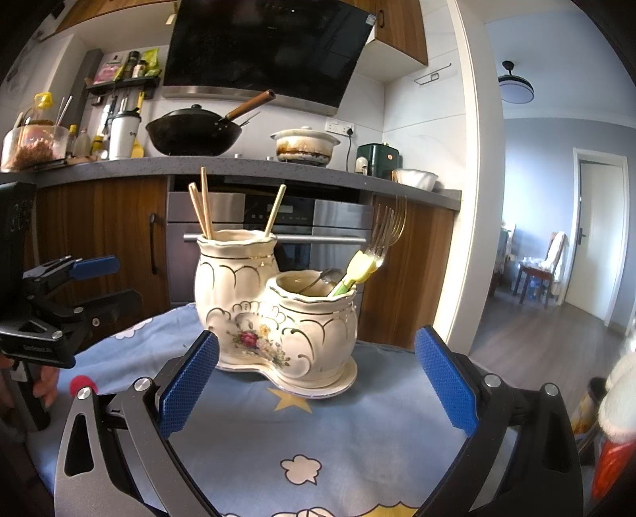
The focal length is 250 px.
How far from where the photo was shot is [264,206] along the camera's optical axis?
1.984ft

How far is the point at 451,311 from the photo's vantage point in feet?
3.036

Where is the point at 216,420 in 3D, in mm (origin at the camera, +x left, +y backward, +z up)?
(92, -174, -142)

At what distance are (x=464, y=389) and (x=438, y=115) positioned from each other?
48.55 inches

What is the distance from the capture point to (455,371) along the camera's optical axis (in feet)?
0.247

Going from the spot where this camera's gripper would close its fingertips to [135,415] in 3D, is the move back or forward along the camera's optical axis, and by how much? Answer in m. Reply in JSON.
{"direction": "back", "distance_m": 0.081}

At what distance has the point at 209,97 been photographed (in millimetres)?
883

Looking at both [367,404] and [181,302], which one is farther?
[181,302]

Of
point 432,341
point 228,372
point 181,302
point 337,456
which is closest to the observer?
point 432,341

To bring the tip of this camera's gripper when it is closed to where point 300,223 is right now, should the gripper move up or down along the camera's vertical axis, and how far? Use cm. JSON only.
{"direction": "up", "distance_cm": 14.2}

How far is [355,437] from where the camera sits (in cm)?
17.5

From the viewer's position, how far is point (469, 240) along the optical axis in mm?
836

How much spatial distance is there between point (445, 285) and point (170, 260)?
1017 mm

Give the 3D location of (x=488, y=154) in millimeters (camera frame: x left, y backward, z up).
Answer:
(-714, -773, 458)

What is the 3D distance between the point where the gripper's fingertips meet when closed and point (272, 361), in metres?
0.116

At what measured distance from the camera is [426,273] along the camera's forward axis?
0.921 meters

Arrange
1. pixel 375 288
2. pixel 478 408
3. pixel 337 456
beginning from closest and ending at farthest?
pixel 478 408, pixel 337 456, pixel 375 288

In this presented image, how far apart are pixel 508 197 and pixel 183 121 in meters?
3.608

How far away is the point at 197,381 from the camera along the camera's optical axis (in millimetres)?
84

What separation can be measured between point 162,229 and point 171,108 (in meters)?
0.795

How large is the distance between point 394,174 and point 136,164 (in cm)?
102.7

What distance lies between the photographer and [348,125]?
1.196 meters

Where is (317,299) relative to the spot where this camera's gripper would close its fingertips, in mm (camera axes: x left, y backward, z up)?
(2, -61, 8)

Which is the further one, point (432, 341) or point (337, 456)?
point (337, 456)

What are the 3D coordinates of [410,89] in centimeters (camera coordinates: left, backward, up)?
(-50.6, -103.6, 95.7)

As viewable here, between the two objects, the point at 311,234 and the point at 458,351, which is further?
the point at 458,351

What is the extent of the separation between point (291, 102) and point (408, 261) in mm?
921
